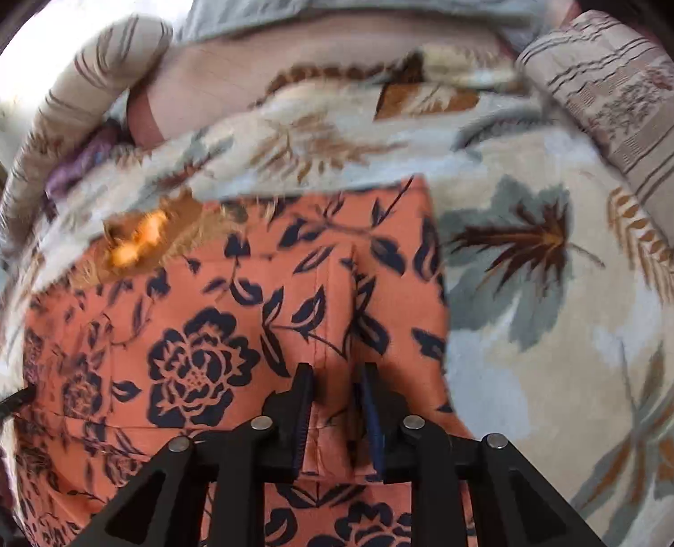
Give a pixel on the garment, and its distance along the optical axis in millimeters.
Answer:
[194,339], 146 millimeters

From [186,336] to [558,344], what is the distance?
0.23 meters

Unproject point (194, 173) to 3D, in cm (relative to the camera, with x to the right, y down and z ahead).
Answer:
(-18.1, -13.2, 30.3)

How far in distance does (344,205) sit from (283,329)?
0.10 metres

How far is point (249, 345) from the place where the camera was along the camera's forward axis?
0.460 ft

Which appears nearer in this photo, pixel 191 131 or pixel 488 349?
pixel 488 349

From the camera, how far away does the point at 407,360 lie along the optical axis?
0.421 feet

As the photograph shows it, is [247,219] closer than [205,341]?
No

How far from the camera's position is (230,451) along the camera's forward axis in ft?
0.20

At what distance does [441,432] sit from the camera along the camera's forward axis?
70 mm

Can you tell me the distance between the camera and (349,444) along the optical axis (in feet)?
0.34

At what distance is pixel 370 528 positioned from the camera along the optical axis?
0.290 feet

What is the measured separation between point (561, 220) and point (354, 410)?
0.736 ft

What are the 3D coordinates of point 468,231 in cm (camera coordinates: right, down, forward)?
(9.7, -3.2, 18.6)

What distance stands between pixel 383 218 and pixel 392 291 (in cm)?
5.5

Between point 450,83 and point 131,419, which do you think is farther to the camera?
point 450,83

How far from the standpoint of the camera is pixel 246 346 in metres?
0.14

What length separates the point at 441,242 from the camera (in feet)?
0.61
